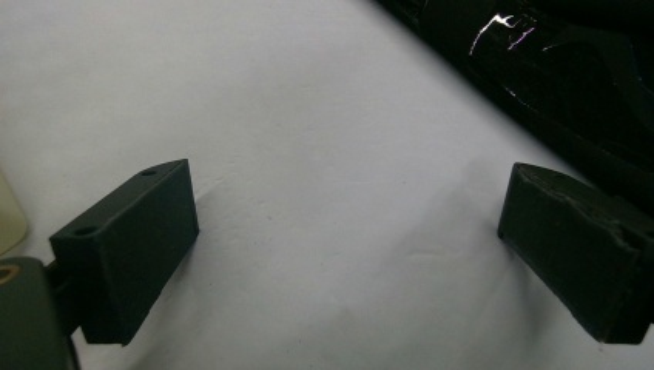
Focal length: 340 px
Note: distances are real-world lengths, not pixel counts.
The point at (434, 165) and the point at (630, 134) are 6 cm apart.
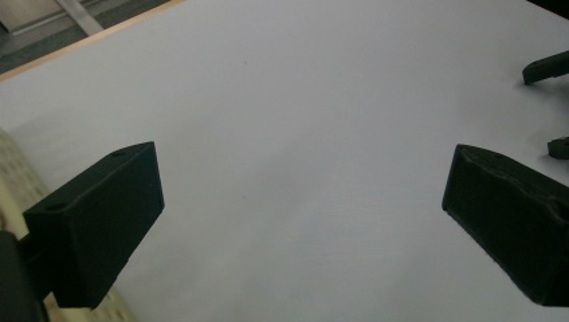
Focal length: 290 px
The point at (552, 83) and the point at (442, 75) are 12 cm apart.
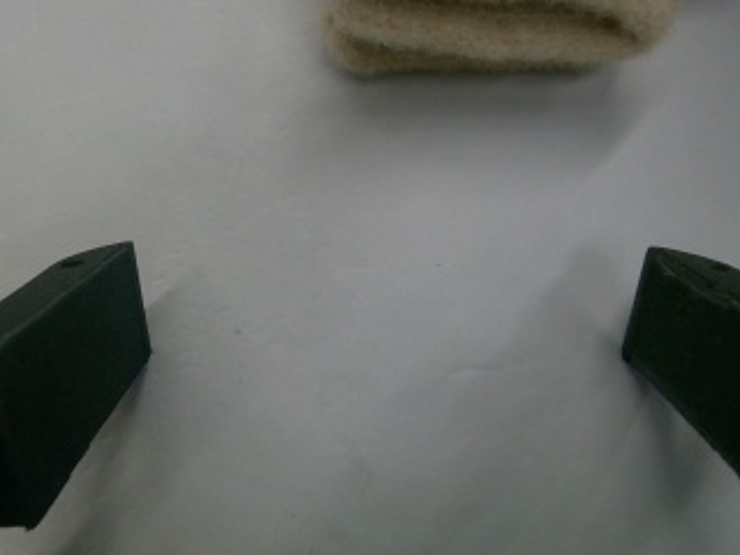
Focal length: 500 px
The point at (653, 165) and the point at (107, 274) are 12 cm apart.
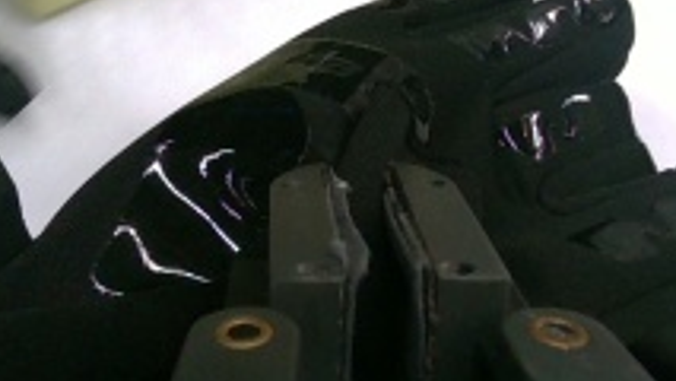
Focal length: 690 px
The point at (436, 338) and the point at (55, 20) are 23 cm apart.
